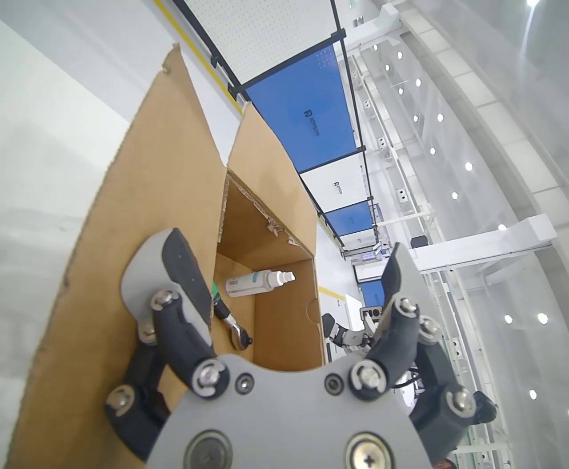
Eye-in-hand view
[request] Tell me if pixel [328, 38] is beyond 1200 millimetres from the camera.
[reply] yes
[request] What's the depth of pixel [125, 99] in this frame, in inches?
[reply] 39.8 inches
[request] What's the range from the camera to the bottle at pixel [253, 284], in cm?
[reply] 38.3 centimetres
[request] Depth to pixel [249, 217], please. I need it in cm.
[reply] 32.7 centimetres
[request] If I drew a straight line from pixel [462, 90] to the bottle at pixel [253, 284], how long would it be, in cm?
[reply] 977.0 centimetres
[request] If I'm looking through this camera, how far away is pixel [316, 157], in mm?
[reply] 3084 millimetres
